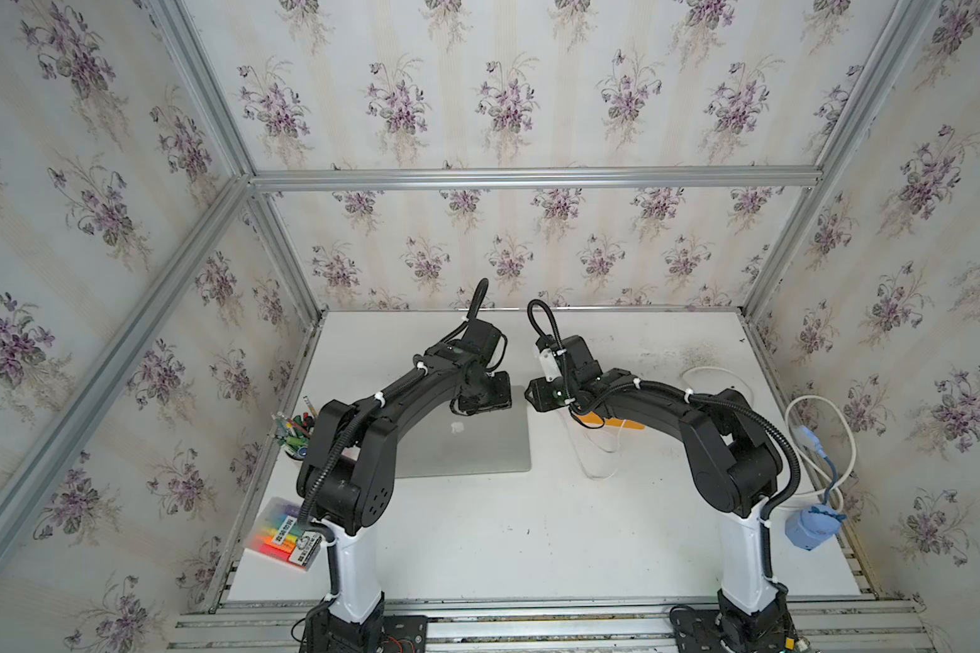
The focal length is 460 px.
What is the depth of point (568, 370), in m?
0.785
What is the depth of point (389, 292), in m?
1.212
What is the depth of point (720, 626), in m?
0.737
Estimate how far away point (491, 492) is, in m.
0.919
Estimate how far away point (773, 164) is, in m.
0.971
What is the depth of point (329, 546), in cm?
53.9
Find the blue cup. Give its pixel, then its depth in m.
(807, 528), 0.803 m
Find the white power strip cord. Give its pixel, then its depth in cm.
(852, 453), 90.8 cm
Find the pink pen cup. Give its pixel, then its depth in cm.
(292, 433), 85.4 cm
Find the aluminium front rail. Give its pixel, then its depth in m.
(838, 636), 0.762 m
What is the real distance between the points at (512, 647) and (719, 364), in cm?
76.5
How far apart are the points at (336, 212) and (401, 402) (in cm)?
66.0
